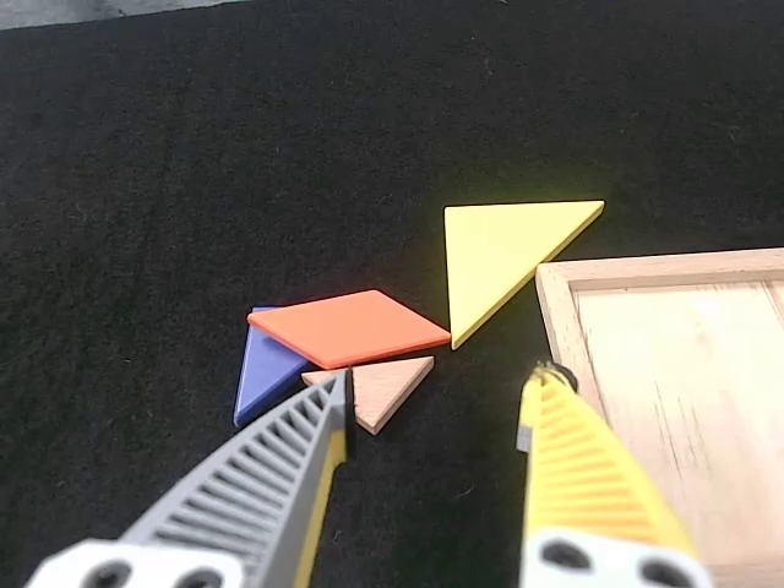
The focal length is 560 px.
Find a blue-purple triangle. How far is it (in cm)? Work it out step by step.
Pixel: (273, 366)
Endpoints: (240, 375), (291, 384)
Apparent size = sqrt((291 - 240)^2 + (384 - 375)^2) = 52 px
True size: about 1.9 cm
Distance = focal length * true size / apparent size = 560 * 1.9 / 52 = 20.5 cm
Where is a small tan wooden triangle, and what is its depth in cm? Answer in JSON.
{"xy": [382, 385], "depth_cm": 19.6}
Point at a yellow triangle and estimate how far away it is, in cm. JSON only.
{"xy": [496, 241], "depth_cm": 23.1}
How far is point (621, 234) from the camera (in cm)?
22.7
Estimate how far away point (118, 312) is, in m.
0.234
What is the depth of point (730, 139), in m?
0.251
